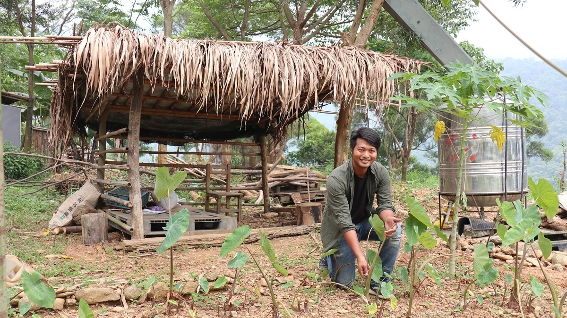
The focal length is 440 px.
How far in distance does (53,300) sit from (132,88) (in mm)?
3142

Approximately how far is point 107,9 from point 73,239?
13743mm

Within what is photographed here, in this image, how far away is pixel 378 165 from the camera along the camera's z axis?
336 cm

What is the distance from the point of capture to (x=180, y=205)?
722 centimetres

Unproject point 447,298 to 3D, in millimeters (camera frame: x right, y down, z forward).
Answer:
(1239, 1057, 3332)

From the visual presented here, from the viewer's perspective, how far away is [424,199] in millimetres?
8977

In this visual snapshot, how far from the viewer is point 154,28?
17.5 metres

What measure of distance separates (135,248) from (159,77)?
1.85 meters

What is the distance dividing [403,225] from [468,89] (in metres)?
3.55

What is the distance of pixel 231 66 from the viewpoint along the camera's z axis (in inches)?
185

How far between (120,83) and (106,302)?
2.30 m

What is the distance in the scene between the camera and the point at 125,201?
5027 mm

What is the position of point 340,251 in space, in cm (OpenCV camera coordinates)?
(43, 70, 333)

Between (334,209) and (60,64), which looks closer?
(334,209)

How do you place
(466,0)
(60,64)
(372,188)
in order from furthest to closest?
(466,0)
(60,64)
(372,188)

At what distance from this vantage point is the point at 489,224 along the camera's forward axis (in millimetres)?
4918

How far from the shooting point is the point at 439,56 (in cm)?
579

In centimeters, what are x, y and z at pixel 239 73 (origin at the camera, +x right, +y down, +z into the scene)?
(-47, -92, 472)

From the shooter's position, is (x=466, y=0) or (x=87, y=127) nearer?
(x=87, y=127)

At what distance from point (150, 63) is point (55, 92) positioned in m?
1.71

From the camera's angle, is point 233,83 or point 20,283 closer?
point 20,283

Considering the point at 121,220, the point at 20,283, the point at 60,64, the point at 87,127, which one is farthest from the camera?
the point at 87,127

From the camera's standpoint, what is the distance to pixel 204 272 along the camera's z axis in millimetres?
3641
